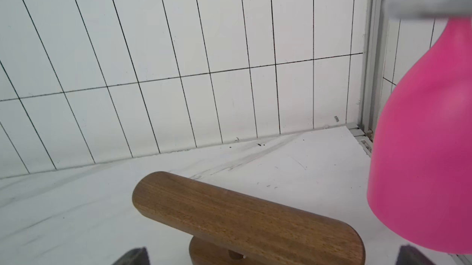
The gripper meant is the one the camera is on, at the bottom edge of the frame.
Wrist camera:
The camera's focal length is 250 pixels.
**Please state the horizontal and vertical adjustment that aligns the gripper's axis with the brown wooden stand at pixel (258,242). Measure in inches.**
Move 0.5 inches left and 4.3 inches down.

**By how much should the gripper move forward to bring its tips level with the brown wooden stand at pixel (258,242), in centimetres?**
9.7 centimetres from the fingertips.

